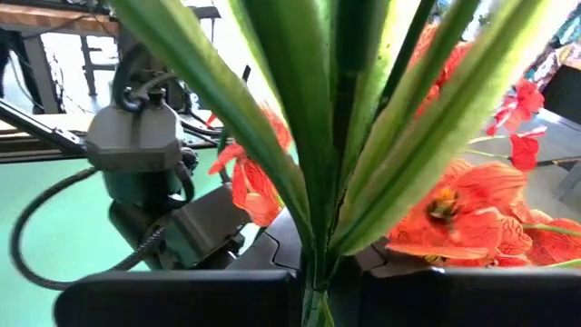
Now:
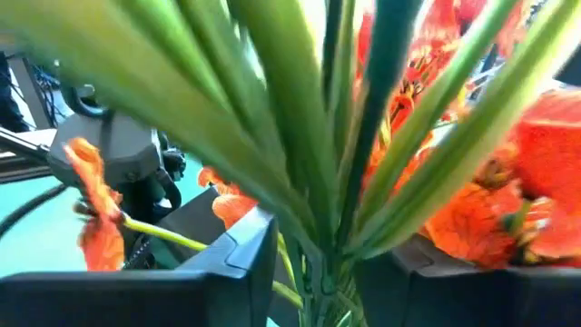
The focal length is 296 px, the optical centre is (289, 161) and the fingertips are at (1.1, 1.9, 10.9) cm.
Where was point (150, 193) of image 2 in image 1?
[167, 186]
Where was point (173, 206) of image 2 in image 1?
[187, 200]
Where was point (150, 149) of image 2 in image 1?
[174, 143]
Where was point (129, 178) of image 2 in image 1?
[153, 168]
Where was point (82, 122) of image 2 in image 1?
[116, 113]
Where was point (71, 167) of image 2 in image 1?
[106, 152]
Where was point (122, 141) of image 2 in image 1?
[150, 134]
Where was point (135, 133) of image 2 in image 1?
[162, 128]
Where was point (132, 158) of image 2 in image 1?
[159, 150]
